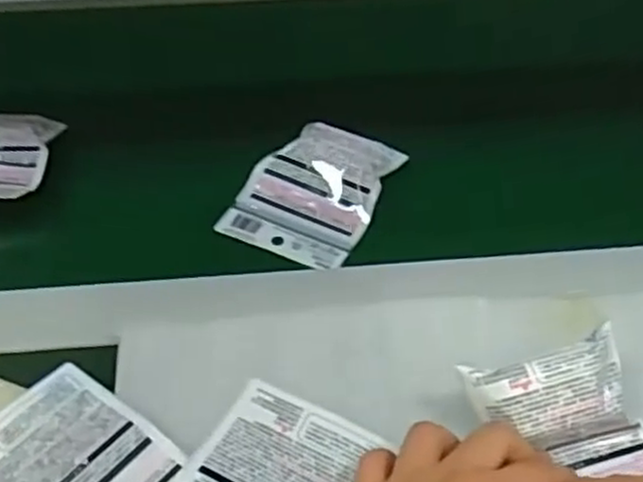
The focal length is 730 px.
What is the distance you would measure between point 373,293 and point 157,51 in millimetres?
384

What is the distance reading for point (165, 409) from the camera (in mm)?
395

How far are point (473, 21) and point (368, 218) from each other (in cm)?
35.2

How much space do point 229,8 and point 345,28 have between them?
0.400 ft

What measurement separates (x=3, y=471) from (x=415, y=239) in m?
0.503

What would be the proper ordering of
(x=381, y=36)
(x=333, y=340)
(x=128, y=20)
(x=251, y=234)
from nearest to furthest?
(x=333, y=340) → (x=251, y=234) → (x=128, y=20) → (x=381, y=36)

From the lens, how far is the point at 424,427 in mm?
356

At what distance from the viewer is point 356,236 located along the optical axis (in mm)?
523

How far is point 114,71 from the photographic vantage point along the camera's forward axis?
27.10 inches

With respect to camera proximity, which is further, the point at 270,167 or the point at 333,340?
the point at 270,167

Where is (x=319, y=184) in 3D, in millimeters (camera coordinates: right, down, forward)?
(-2, -42, 541)

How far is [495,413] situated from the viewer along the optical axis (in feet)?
1.221

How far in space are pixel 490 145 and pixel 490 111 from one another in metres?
0.035

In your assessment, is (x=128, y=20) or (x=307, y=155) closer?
(x=307, y=155)

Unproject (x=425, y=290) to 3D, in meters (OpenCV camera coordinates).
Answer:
(0.065, 0.031, 0.449)

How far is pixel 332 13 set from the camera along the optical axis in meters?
0.757

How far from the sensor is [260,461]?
373 millimetres

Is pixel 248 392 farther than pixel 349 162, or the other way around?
pixel 349 162

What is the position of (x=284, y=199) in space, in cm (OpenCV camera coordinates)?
(-2.8, -3.0, 54.2)

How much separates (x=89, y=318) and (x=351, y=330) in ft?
0.517

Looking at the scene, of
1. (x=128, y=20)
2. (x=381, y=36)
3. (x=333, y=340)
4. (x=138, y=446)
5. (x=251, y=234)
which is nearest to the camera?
(x=138, y=446)

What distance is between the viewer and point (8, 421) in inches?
15.33

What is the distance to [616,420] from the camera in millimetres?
373
